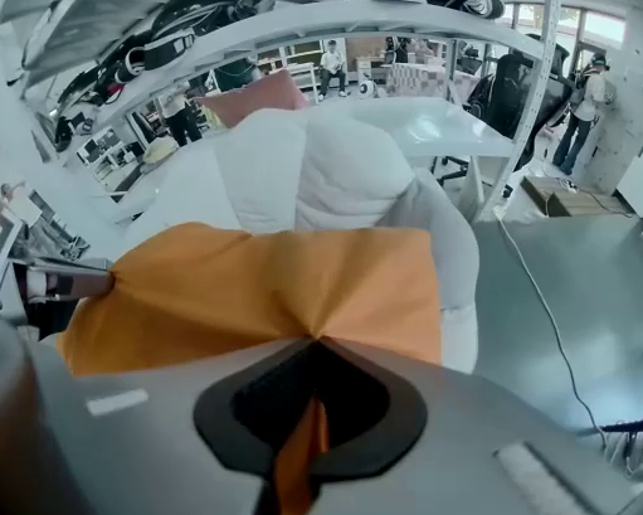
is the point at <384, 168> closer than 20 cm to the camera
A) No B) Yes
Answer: A)
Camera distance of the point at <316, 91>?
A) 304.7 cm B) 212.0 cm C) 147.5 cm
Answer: A)
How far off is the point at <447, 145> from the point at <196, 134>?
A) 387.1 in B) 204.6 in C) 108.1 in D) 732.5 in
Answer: C)
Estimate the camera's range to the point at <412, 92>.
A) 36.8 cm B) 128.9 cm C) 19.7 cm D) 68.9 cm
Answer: B)
